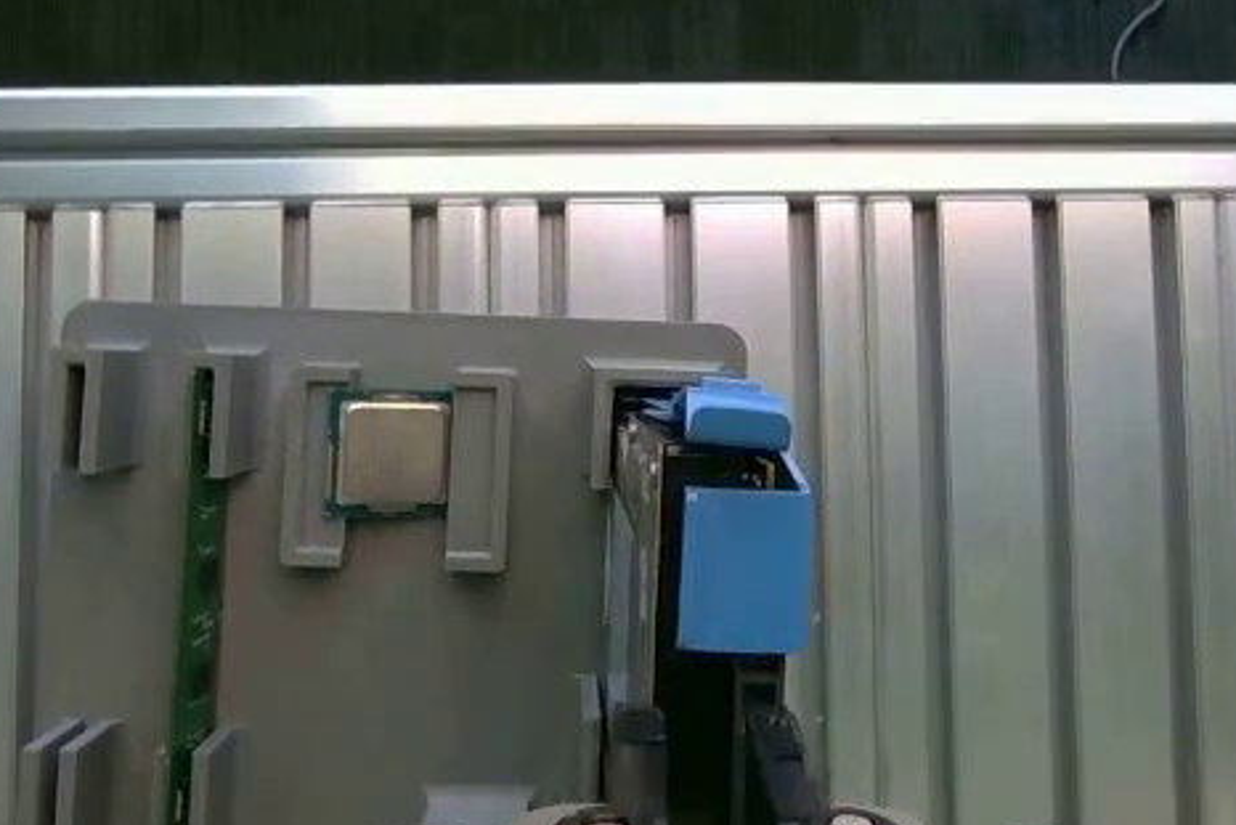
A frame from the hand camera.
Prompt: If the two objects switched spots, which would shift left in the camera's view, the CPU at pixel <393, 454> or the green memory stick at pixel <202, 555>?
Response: The CPU

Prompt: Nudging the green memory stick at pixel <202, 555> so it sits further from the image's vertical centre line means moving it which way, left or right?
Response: Left

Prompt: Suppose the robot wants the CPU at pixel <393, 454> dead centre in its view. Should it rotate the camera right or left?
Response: Left

